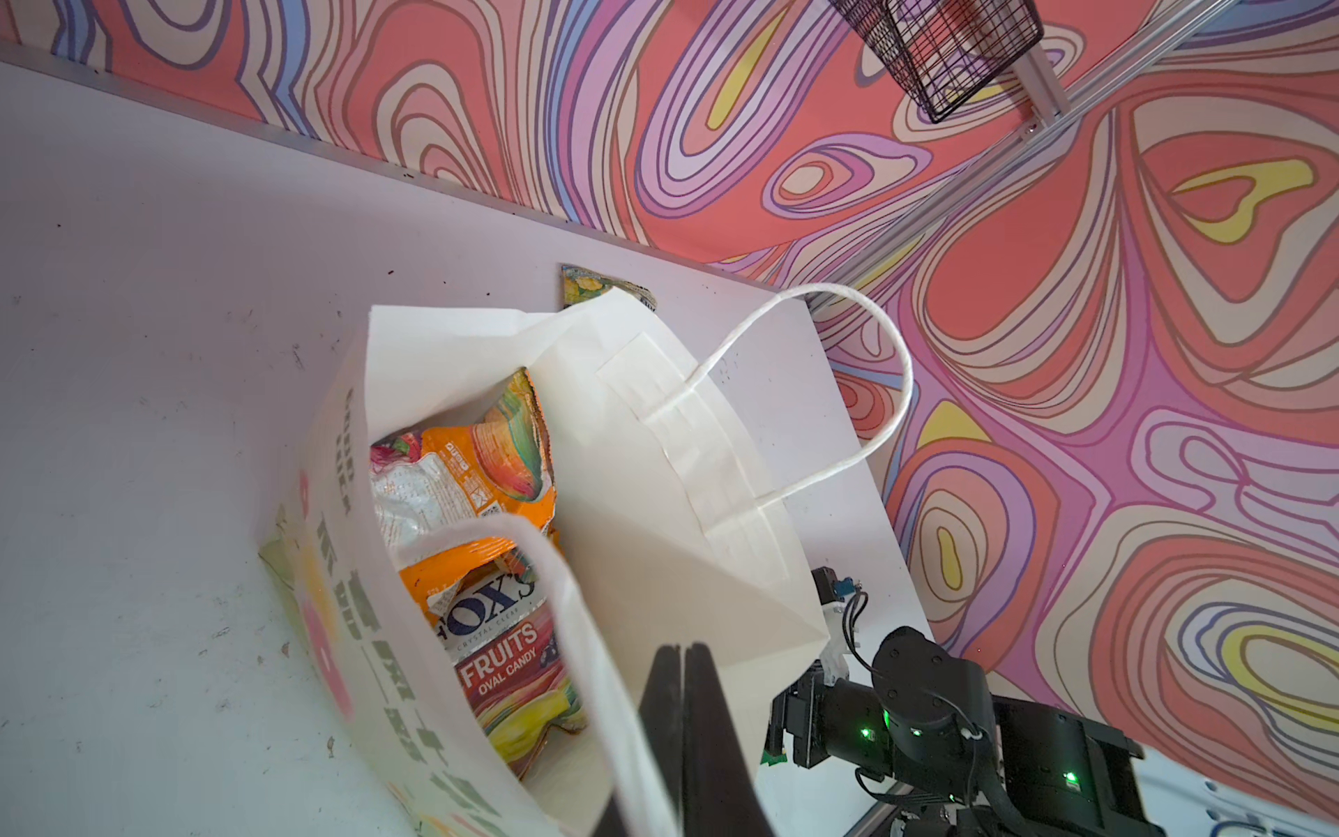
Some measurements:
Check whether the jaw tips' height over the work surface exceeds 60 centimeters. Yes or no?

no

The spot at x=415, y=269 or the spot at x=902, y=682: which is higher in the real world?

the spot at x=902, y=682

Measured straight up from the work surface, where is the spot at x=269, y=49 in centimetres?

5 centimeters

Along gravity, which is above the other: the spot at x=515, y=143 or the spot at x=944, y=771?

the spot at x=944, y=771

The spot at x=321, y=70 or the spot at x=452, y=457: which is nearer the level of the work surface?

the spot at x=321, y=70

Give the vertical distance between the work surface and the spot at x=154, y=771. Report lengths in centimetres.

0 centimeters

